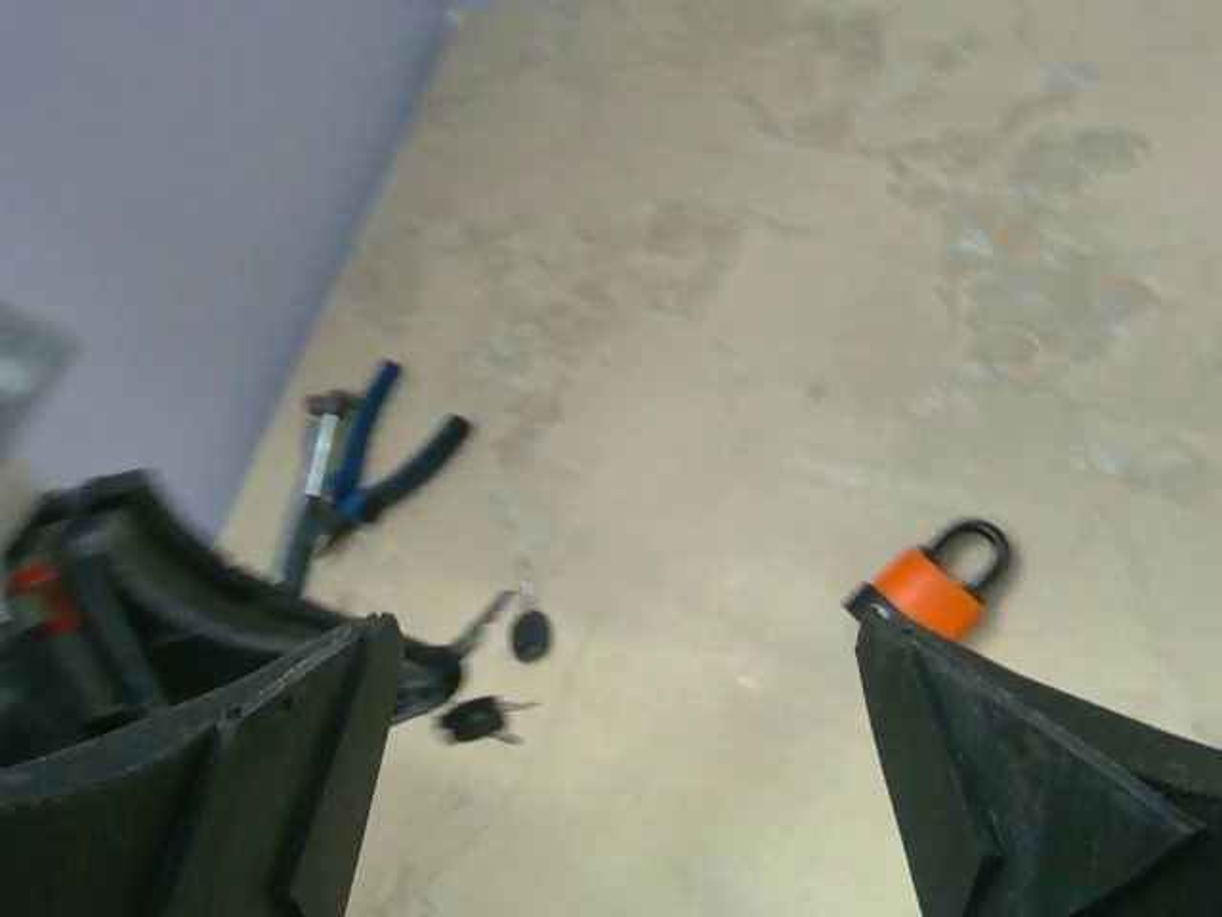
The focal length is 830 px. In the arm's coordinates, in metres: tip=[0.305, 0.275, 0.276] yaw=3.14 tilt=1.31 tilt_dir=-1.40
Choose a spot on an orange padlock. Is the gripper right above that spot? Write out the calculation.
Orange padlock: pixel (915, 591)
Spot straight below the gripper: (964, 821)
Error right in the picture ≈ 0.003 m
Error up in the picture ≈ 0.090 m
Picture right, in the arm's axes = (cos(yaw), sin(yaw)) = (cos(3.14), sin(3.14)) = (-1.000, 0.002)
Picture up, in the arm's axes = (-sin(yaw), cos(yaw)) = (-0.002, -1.000)
Move = error right × picture right + error up × picture up = 0.003 × (-1.000, 0.002) + 0.090 × (-0.002, -1.000) = (-0.003, -0.090) m
New position = tip + move = (0.305, 0.275) + (-0.003, -0.090) = (0.302, 0.185) m
Length of the move = √((-0.003)² + (-0.090)²) = 0.090 m
Lined up (within 0.02 m)? 0.090 ≥ 0.02, so no
